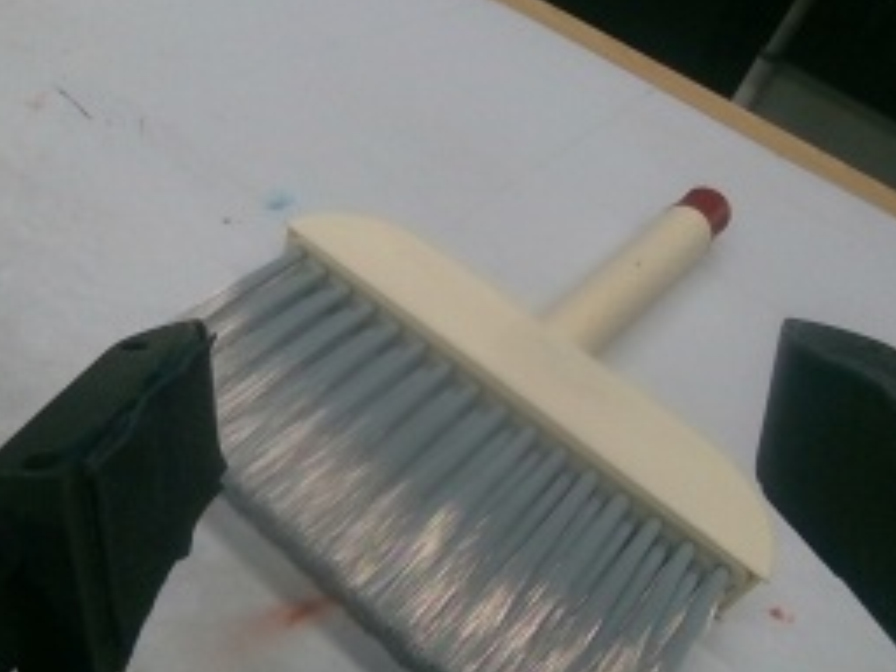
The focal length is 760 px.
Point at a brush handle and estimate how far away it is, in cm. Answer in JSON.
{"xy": [659, 253], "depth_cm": 27.3}
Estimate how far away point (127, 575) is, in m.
0.074
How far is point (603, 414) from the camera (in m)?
0.203
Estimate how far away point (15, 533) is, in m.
0.066
